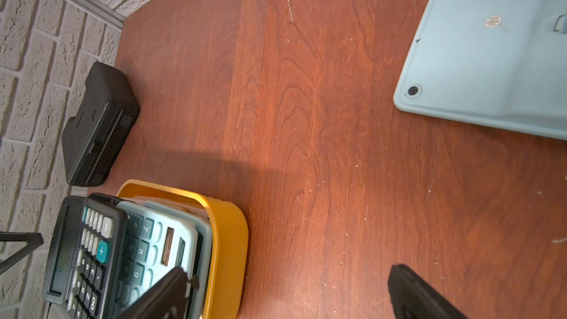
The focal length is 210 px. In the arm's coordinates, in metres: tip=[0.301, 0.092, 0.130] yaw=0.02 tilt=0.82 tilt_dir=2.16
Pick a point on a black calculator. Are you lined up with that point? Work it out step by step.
Black calculator: pixel (88, 238)
Spot straight below the gripper: (357, 240)
Offset right in the picture ≈ -0.259 m
Offset up in the picture ≈ -0.005 m
Picture right, in the arm's axes = (cos(yaw), sin(yaw)) = (cos(0.02), sin(0.02)) = (1.000, 0.020)
Picture up, in the arm's axes = (-sin(yaw), cos(yaw)) = (-0.020, 1.000)
Move = offset right × picture right + offset up × picture up = -0.259 × (1.000, 0.020) + (-0.005) × (-0.020, 1.000) = (-0.259, -0.010) m
Target = tip + move = (0.301, 0.092) + (-0.259, -0.010) = (0.042, 0.082) m
Distance to move = √((-0.259)² + (-0.010)²) = 0.259 m
Lined up (within 0.02 m)? 0.259 ≥ 0.02, so no
